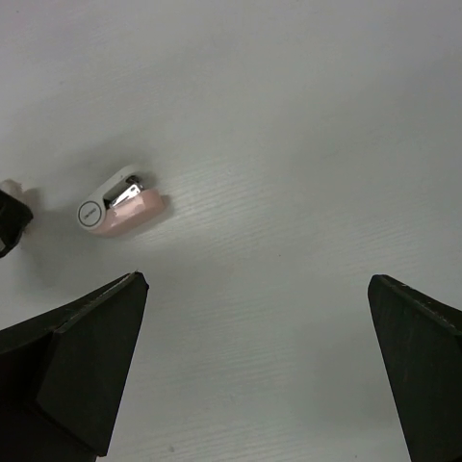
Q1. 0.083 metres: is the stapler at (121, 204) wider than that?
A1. no

